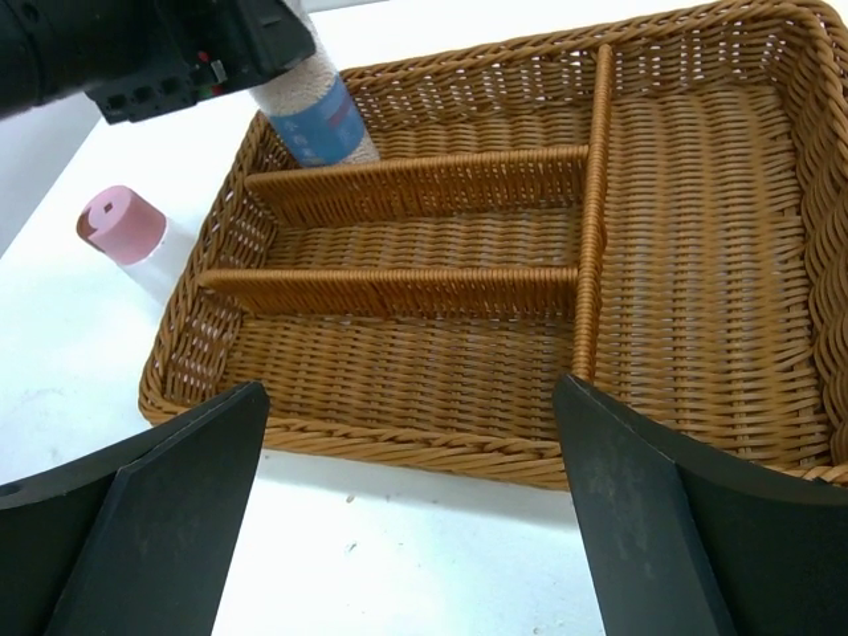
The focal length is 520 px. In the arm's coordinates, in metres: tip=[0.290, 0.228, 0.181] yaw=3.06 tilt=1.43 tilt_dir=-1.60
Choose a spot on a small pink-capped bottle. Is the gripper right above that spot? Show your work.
Small pink-capped bottle: at (123, 223)
Spot straight below the gripper: (496, 480)
Offset right in the picture ≈ -0.224 m
Offset up in the picture ≈ 0.176 m
Picture right, in the arm's axes = (cos(yaw), sin(yaw)) = (cos(3.06), sin(3.06)) = (-0.997, 0.082)
Picture up, in the arm's axes = (-sin(yaw), cos(yaw)) = (-0.082, -0.997)
Move = offset right * picture right + offset up * picture up = -0.224 * (-0.997, 0.082) + 0.176 * (-0.082, -0.997) = (0.209, -0.194) m
New position = tip + move = (0.290, 0.228) + (0.209, -0.194) = (0.499, 0.034) m
Length of the move = sqrt(0.209^2 + (-0.194)^2) = 0.285 m
Lined up (within 0.02 m)? 0.285 >= 0.02, so no
